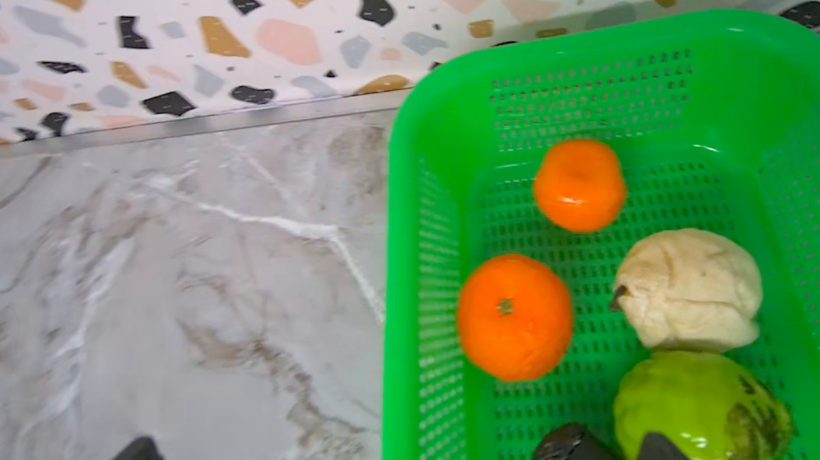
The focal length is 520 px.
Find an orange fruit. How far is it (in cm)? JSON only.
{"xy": [516, 299], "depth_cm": 31.4}
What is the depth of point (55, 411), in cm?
42.6
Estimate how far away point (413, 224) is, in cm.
31.8
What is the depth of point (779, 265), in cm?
33.0
